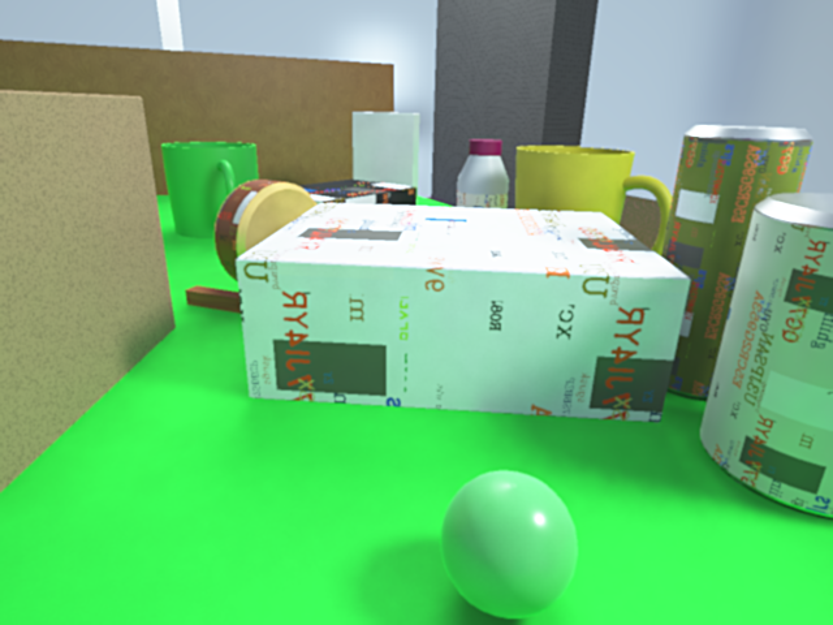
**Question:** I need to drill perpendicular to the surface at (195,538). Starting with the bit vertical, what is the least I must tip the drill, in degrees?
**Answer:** 0°

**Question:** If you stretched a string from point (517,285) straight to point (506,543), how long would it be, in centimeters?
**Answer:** 12.5 centimeters

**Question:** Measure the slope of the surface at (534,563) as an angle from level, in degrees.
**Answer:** 63°

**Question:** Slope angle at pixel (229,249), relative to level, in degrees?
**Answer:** 88°

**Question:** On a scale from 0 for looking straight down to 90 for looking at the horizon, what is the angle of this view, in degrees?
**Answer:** 69°

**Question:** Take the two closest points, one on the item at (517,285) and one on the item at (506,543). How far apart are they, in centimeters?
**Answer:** 8.5 centimeters

